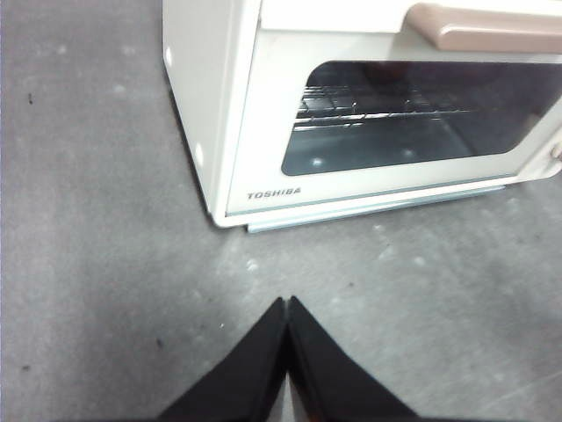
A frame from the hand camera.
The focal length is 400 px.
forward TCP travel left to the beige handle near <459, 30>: 97 millimeters
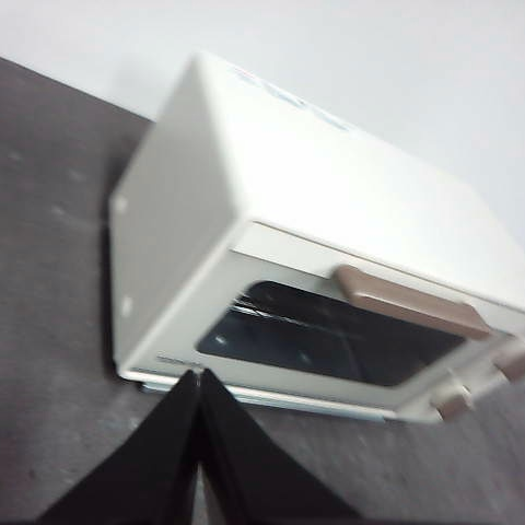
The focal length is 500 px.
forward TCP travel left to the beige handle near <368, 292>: 169 millimeters
